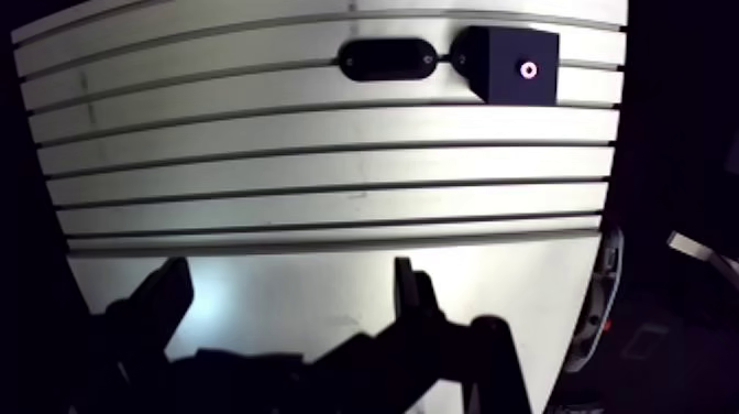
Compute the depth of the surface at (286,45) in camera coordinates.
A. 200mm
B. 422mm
B
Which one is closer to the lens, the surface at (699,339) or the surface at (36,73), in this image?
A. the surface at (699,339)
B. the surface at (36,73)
B
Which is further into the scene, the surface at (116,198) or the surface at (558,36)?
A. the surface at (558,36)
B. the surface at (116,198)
B
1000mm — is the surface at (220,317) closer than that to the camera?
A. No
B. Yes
B
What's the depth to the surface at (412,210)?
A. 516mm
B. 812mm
A
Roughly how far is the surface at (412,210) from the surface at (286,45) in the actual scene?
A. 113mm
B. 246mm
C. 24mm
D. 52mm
B
